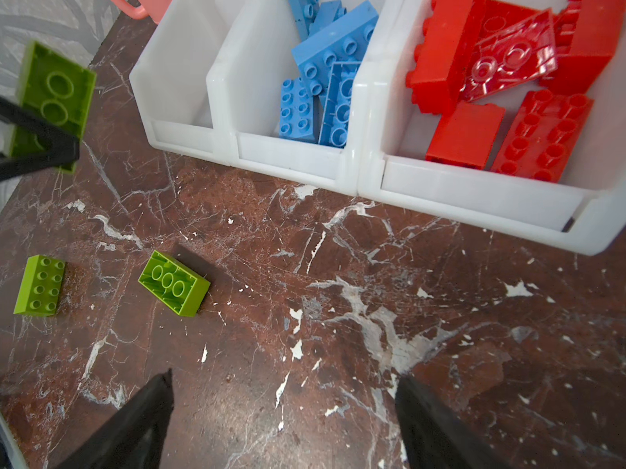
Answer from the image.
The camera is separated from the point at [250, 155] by 22 cm.
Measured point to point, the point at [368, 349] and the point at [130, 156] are 36 cm apart.
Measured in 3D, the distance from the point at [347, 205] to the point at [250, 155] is 9 cm.
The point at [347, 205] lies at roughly 22 cm from the camera.
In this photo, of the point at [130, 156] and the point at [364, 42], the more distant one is the point at [130, 156].
